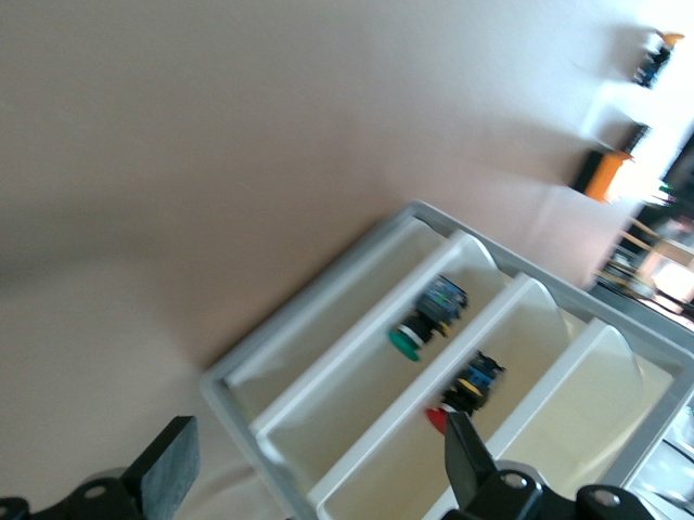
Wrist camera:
Hey, is the hand aimed at the drawer lips near x=381, y=432 to within about 4.7 centimeters?
A. Yes
B. No
Answer:
B
Project the fingertip-to-red-capped button near x=462, y=397 vector onto the approach axis: how long is it?
A. 44.1 centimeters
B. 21.5 centimeters
Answer:
B
What forward advance puts the fingertips level with the drawer lips near x=381, y=432?
A. 43.1 centimeters
B. 24.3 centimeters
C. 13.7 centimeters
Answer:
C
Would you need to slide right to line up with the red-capped button near x=462, y=397?
A. No
B. Yes
Answer:
B
